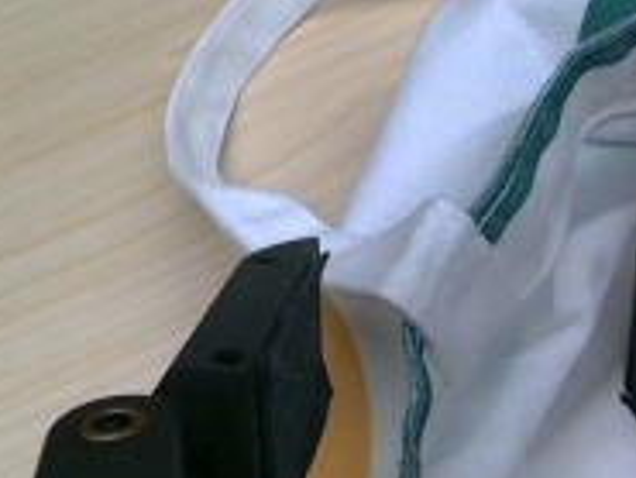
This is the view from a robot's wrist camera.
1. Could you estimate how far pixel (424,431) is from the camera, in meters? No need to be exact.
Depth: 0.14 m.
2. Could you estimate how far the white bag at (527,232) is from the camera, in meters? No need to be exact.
Depth: 0.15 m.
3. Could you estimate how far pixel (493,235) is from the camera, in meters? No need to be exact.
Depth: 0.14 m.
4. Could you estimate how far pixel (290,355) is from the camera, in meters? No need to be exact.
Depth: 0.09 m.
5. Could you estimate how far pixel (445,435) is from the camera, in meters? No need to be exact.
Depth: 0.16 m.
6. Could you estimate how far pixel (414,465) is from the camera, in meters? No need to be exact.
Depth: 0.13 m.
